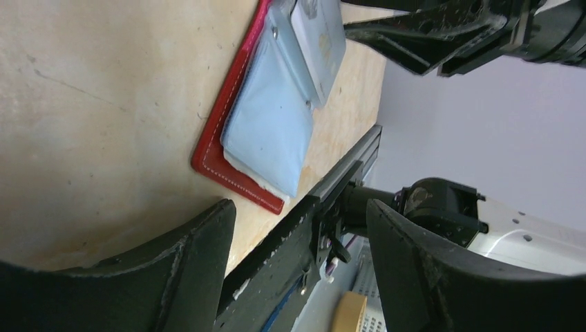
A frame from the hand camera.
**What's the camera's distance to the surface at 78,247?**
8.5 centimeters

**What's the camera's distance to the surface at 384,21?**
20.3 centimeters

**What's the camera's distance to the surface at 82,79?**
7.7 centimeters

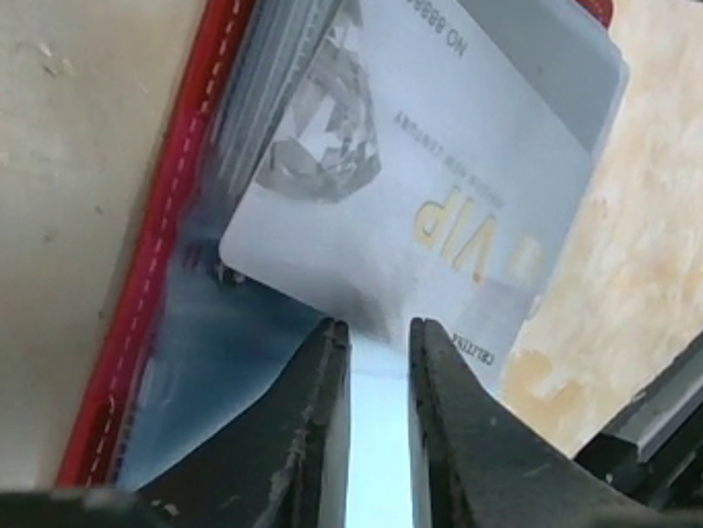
**What's the camera's distance to the surface at 471,108?**
15.4 centimeters

**What's the camera's distance to the surface at 337,328?**
14.0 centimeters

**What's the camera's distance to the surface at 367,384?**
16.4 centimeters

